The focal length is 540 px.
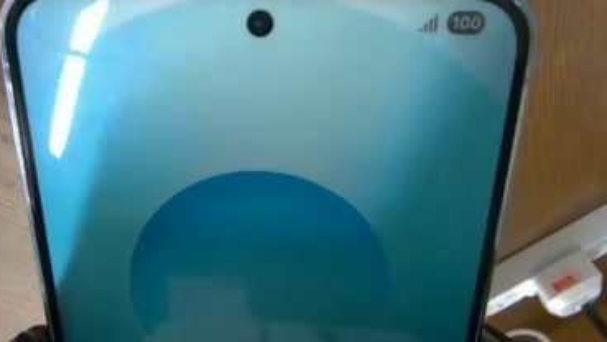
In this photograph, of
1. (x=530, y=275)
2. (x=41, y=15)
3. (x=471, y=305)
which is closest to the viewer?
(x=41, y=15)

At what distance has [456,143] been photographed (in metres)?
0.075

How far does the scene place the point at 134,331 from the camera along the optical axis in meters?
0.086

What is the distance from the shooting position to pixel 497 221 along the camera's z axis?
0.082m

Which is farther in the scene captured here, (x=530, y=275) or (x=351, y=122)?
(x=530, y=275)

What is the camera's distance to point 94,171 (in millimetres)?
75

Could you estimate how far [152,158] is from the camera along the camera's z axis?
7.4 centimetres

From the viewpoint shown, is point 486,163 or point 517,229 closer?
point 486,163

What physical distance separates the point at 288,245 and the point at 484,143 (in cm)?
3.2

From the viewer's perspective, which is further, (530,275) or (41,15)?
(530,275)

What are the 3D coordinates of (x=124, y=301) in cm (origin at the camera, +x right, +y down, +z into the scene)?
(-2.9, 2.1, 8.4)

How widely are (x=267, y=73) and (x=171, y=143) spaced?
17mm

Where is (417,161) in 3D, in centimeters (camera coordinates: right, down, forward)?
(1.6, -0.1, 7.6)

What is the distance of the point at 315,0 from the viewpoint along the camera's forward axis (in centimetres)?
6.6

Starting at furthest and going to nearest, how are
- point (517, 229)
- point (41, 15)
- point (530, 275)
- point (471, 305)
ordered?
point (530, 275) → point (517, 229) → point (471, 305) → point (41, 15)

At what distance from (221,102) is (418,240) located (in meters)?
0.036

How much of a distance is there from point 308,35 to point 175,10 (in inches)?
0.67

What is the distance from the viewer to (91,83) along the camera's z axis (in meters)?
0.069

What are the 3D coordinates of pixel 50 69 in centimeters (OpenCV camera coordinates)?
(-3.3, -1.3, 6.8)

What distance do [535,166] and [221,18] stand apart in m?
0.342

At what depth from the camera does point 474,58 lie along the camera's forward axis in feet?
0.230

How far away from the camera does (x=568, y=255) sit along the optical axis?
47.2 centimetres

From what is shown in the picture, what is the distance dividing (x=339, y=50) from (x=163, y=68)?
0.023 meters
